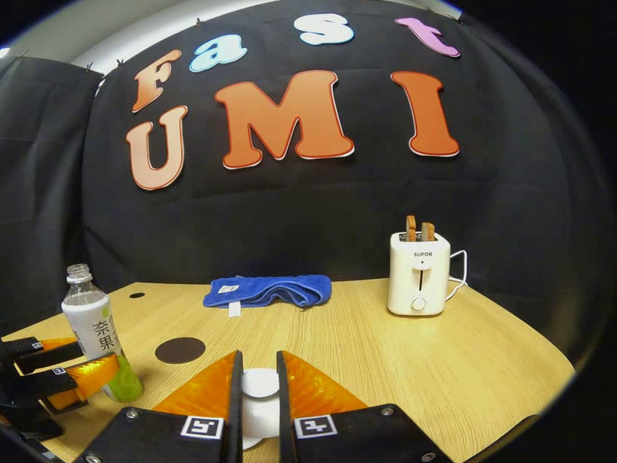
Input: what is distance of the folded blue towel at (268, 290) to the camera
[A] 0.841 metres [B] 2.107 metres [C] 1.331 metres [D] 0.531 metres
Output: D
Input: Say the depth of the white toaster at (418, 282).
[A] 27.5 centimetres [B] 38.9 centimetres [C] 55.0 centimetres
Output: B
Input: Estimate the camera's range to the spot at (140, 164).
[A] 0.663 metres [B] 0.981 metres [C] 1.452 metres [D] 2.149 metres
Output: A
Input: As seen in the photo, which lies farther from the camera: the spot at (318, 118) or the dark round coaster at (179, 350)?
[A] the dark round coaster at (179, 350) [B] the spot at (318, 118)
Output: B
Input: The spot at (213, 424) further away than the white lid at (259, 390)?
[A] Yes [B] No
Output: B
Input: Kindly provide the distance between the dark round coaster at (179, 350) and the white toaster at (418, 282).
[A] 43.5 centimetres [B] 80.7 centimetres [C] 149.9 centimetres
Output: A
